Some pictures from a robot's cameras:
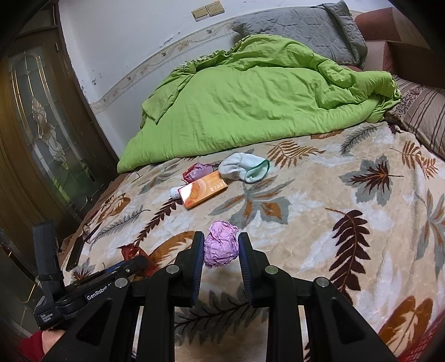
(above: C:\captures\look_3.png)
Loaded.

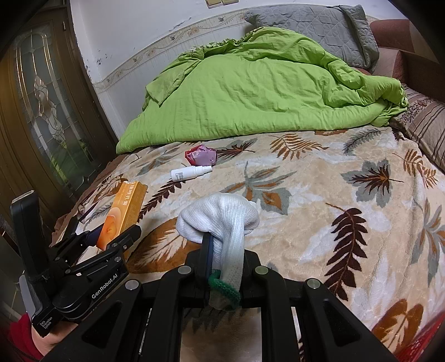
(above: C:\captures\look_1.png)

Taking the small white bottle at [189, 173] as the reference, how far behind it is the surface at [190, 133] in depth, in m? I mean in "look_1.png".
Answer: The additional distance from the camera to the surface at [190, 133], beyond the small white bottle at [189, 173], is 0.182 m.
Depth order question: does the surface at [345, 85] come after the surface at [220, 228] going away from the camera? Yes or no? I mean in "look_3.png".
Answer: yes
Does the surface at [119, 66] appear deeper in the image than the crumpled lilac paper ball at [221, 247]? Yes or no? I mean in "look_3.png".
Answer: yes
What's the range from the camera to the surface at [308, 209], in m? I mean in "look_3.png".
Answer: The distance between the lens and the surface at [308, 209] is 0.244 m.
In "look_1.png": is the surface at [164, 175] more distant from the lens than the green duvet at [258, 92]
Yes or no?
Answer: no
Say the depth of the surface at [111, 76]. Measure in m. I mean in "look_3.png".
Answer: The distance from the camera to the surface at [111, 76] is 0.812 m.
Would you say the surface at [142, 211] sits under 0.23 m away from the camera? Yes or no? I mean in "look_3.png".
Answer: no
